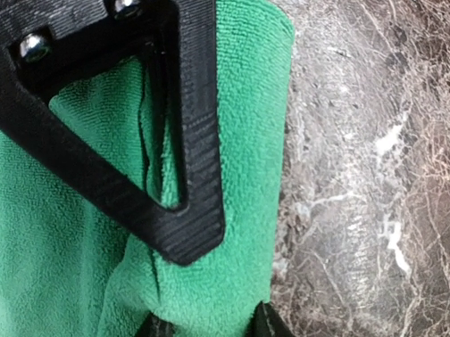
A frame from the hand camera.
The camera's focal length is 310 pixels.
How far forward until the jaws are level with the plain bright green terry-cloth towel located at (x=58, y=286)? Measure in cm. 1.9 cm.
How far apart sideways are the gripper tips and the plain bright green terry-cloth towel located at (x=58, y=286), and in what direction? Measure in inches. 2.6 in left.
